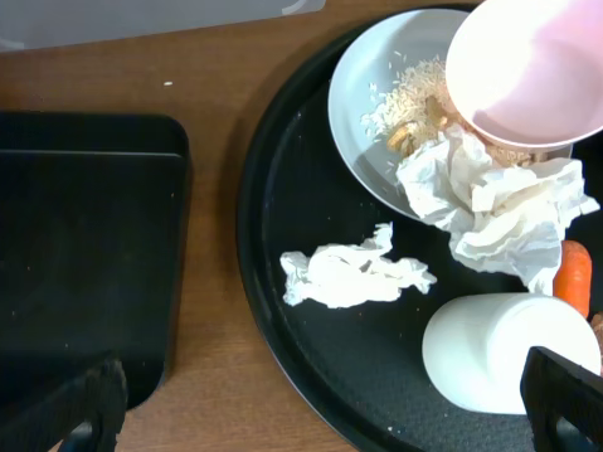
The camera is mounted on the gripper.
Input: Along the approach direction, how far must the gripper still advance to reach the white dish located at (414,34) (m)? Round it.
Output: 0.30
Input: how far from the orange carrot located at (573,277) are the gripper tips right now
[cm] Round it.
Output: 23
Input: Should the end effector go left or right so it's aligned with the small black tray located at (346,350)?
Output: right
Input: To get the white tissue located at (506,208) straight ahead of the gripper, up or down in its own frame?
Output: down
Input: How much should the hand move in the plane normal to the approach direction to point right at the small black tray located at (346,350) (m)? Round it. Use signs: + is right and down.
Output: (+0.01, +0.12)
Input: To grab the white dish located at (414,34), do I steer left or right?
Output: right
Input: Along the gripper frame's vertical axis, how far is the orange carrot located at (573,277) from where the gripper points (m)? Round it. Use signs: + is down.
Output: +0.07
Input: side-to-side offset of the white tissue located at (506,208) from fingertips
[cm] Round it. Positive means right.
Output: +11
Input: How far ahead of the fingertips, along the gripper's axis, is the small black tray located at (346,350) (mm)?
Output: 139
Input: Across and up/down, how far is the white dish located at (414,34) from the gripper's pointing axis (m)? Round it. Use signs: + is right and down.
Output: (+0.07, -0.07)
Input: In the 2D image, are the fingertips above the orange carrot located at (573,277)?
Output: no
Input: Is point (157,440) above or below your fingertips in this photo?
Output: below
